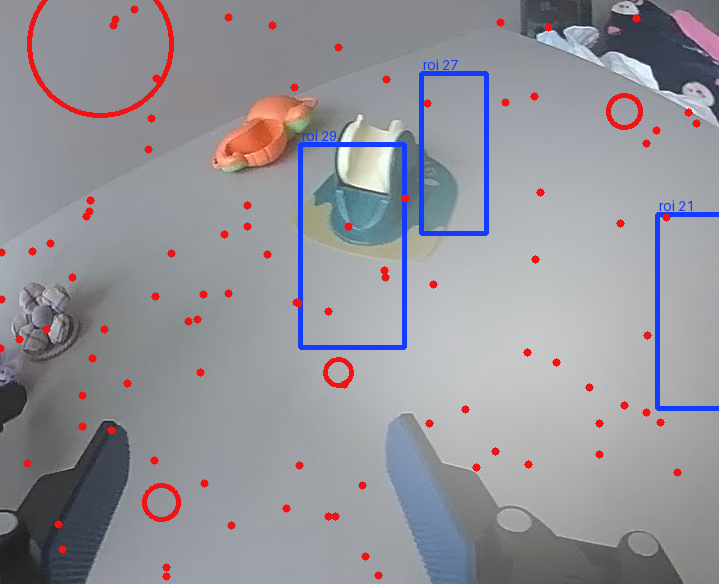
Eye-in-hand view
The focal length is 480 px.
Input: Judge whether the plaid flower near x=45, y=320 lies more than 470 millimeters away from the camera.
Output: no
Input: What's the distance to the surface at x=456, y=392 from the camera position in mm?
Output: ~189 millimeters
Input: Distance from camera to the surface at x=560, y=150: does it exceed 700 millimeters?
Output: no
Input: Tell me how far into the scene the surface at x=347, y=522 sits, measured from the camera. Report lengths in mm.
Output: ~156 millimeters
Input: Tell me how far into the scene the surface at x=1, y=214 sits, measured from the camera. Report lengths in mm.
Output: ~271 millimeters
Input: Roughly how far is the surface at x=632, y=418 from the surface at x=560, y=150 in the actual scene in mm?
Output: ~192 millimeters
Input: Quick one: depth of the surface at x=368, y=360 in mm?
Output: ~202 millimeters
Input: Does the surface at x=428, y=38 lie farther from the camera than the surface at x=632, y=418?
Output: yes
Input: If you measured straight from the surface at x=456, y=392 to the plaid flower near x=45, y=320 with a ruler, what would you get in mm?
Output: ~207 millimeters
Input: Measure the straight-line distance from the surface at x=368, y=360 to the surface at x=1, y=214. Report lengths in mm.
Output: ~281 millimeters
